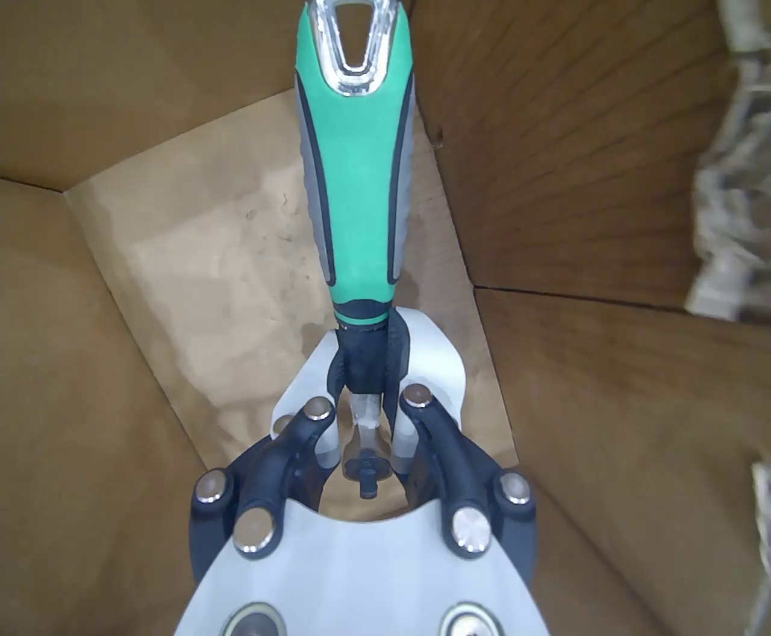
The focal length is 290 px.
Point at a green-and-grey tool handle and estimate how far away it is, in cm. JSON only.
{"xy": [354, 113], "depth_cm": 6.3}
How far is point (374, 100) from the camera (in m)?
0.06
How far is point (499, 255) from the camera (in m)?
0.15
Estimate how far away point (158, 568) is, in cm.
14.2
